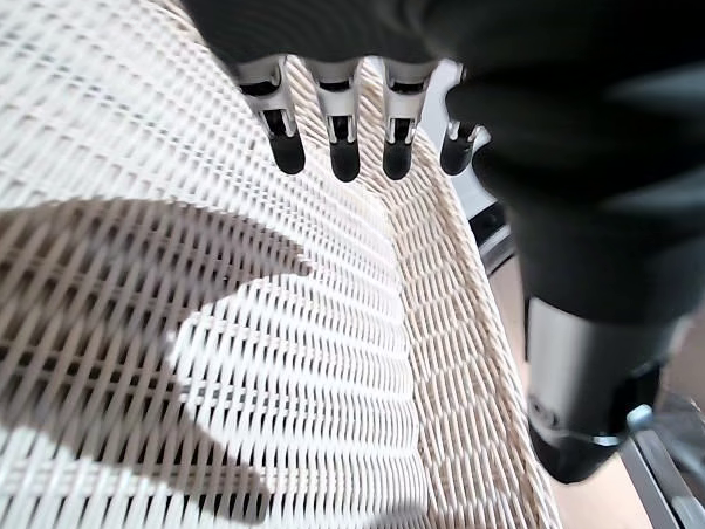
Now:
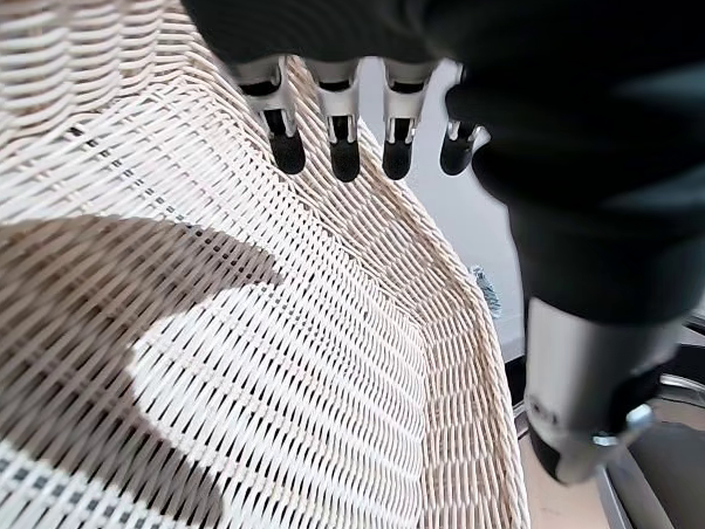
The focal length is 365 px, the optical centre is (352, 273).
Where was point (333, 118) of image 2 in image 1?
on the gripper
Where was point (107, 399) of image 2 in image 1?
[67, 277]
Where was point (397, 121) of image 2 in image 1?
on the gripper
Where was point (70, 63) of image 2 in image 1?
out of view
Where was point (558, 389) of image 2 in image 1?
on the gripper
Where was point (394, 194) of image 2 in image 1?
hidden
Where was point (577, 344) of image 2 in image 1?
on the gripper
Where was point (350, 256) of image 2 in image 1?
hidden
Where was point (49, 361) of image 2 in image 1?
out of view
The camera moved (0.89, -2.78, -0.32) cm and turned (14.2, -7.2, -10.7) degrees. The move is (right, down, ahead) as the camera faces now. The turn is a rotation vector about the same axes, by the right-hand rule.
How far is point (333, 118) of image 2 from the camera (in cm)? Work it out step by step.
Same point in image 1: it moves with the camera, so can't triangulate
Estimated depth ≈ 12.2 cm
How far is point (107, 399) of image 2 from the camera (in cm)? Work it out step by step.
Same point in image 1: (67, 277)
Lens distortion: small
Without the rotation = (67, 277) rotated by (-14.2, 7.2, 10.7) degrees = (127, 319)
Disparity in y = 319 - 399 = -80 px
Pixels from centre = 319 - 273 = 46 px
Depth = (focal length × move down - pixels from centre × move ahead) / disparity = (365 × (-2.78) - 46 × (-0.32)) / (-80) = (-1014.7 - (-14.72)) / (-80) = -999.98 / (-80) = 12.5 cm
